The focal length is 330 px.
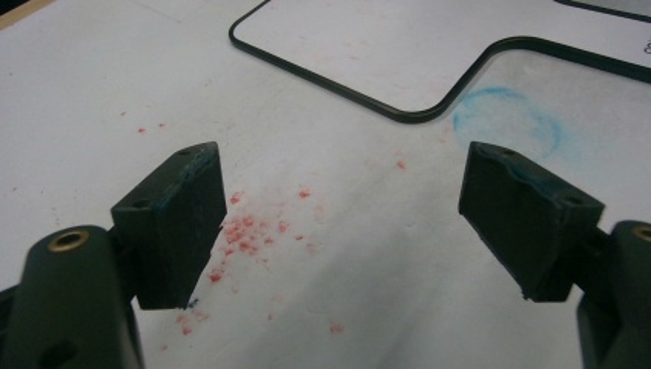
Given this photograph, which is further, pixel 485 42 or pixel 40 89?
pixel 40 89

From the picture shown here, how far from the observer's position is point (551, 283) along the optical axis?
0.075 m

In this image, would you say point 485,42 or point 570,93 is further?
point 485,42

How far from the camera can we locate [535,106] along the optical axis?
0.158m

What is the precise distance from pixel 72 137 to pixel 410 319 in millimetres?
214

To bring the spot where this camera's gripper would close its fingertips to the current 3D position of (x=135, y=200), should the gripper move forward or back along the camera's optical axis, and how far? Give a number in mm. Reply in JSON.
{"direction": "back", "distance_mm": 34}

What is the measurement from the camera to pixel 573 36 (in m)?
0.174

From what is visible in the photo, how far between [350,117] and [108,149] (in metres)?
0.139

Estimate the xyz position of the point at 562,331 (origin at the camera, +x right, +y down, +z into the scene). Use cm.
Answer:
(7.7, 4.8, 10.8)

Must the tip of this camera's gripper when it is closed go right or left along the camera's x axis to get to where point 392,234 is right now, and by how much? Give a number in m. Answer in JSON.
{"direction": "right", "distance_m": 0.022}

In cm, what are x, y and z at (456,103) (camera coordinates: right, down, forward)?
(6.6, -4.1, 16.7)

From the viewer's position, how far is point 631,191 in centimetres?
12.9

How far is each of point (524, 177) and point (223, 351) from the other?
0.370 ft

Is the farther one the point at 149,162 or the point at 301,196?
the point at 149,162

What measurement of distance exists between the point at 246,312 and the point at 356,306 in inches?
1.66

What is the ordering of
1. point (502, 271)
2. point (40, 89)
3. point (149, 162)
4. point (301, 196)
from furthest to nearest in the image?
point (40, 89) → point (149, 162) → point (301, 196) → point (502, 271)

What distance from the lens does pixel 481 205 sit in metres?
0.094

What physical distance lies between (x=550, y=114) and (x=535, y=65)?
0.035 m

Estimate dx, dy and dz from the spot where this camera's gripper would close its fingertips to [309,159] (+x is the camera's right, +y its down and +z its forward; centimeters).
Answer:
(-1.3, -0.8, 5.4)

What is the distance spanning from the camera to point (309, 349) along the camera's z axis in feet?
0.382

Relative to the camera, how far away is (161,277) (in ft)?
0.249

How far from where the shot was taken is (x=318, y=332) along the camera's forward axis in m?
0.119

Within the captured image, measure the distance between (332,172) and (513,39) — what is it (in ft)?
0.410

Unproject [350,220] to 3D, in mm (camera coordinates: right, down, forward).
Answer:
(11, 15, 141)

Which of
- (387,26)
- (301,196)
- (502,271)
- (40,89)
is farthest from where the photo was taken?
(40,89)

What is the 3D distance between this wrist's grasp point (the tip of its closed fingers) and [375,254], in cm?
4.3

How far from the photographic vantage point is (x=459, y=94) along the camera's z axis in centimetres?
17.0
